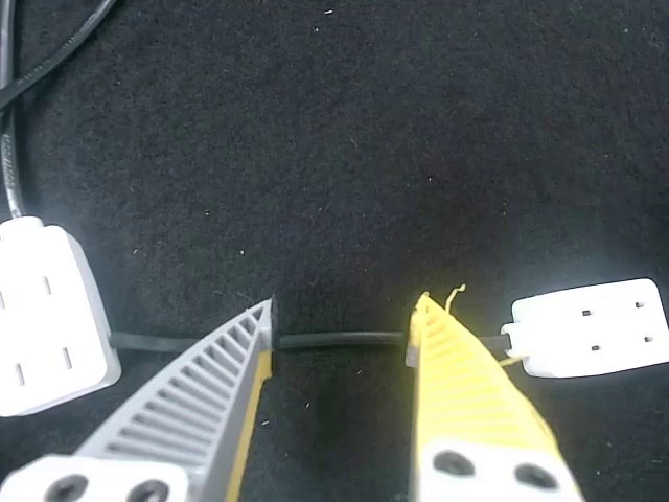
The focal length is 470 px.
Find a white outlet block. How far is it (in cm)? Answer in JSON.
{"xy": [42, 325], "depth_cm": 14.0}
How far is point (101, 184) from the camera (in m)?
0.17
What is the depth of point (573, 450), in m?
0.17
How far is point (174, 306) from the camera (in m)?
0.17
